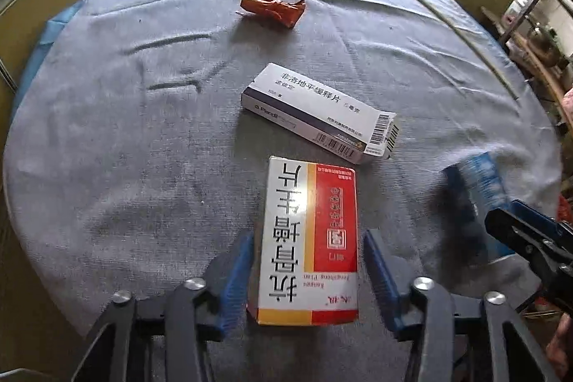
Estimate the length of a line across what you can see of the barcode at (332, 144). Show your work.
Real span ≈ 2.9 cm
Opposite edges: (317, 137), (352, 154)
Span in the image = √((352 - 317)² + (154 - 137)²) = 39 px
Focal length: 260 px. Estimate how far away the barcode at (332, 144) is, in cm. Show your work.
Depth = focal length × real span / span in the image = 260 × 2.9 / 39 = 19.3 cm
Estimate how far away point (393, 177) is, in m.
0.195
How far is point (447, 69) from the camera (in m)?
0.289
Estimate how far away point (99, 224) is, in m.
0.131
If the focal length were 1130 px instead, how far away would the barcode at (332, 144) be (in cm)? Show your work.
Depth = focal length × real span / span in the image = 1130 × 2.9 / 39 = 84.0 cm
